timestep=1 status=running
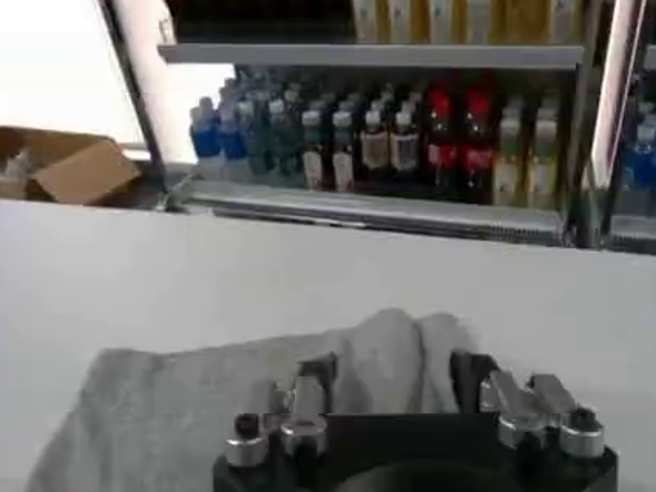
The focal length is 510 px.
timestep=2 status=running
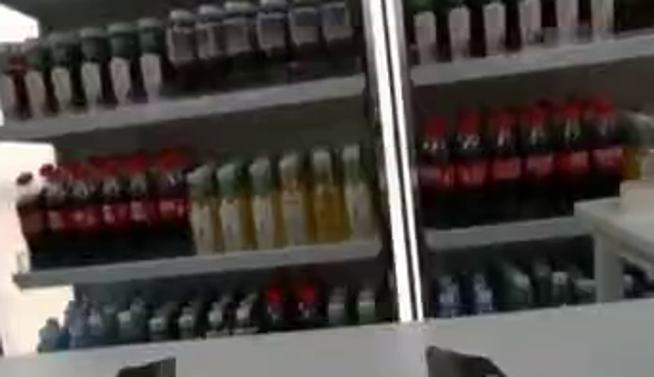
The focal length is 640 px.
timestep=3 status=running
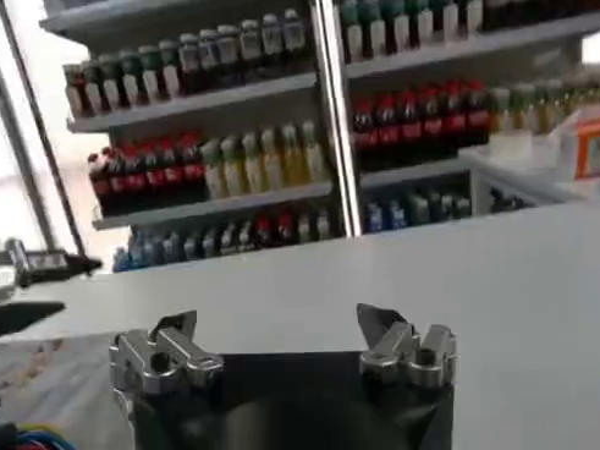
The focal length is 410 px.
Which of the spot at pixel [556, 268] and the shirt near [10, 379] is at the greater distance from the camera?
Depth comparison of the spot at pixel [556, 268] and the shirt near [10, 379]: the farther is the spot at pixel [556, 268].

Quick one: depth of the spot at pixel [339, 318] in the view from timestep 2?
The spot at pixel [339, 318] in the view from timestep 2 sits 1.430 m from the camera.

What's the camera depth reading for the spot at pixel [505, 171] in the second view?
Relative to the camera, the spot at pixel [505, 171] in the second view sits at a depth of 1.397 m.

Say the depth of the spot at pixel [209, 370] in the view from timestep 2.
The spot at pixel [209, 370] in the view from timestep 2 is at a depth of 0.590 m.

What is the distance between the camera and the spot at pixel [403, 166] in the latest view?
The estimated depth of the spot at pixel [403, 166] in the latest view from the camera is 1.368 m.

